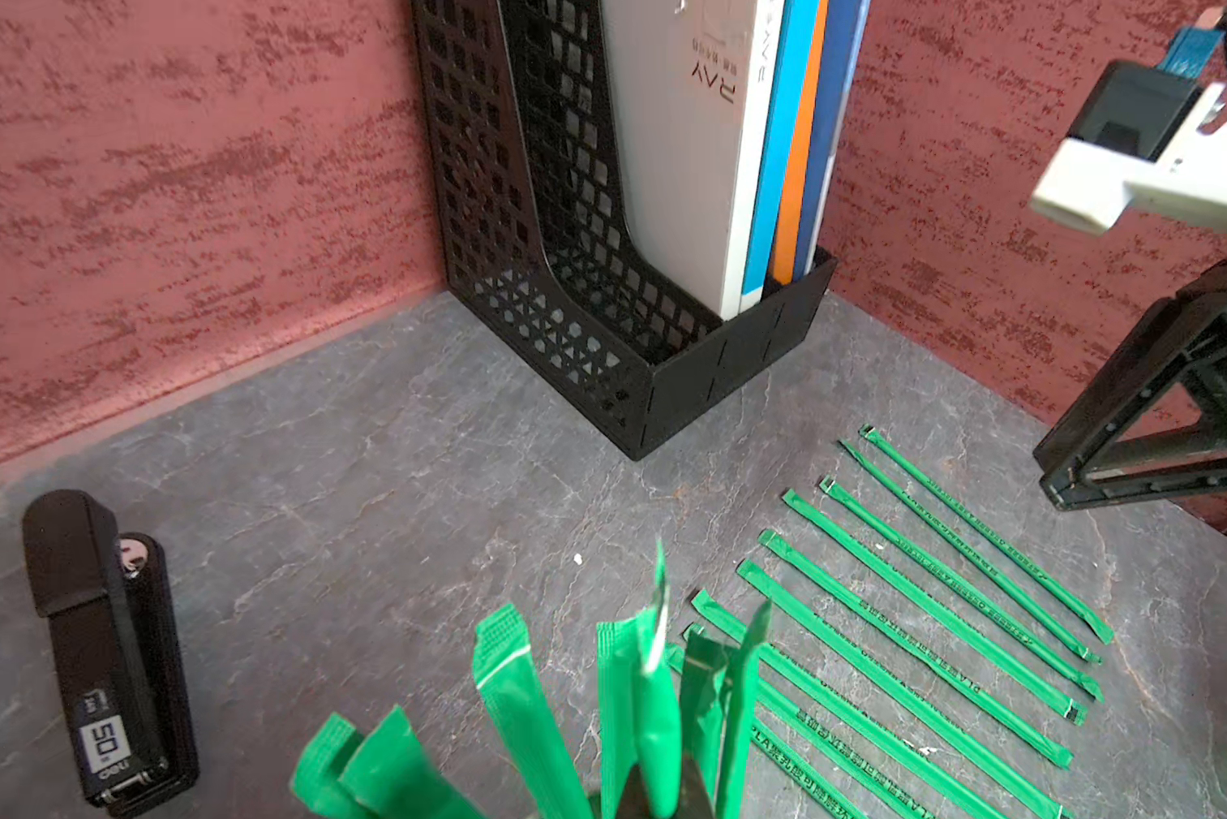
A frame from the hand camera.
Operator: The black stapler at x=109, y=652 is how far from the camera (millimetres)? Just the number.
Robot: 252
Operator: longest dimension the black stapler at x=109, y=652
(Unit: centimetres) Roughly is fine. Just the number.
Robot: 15
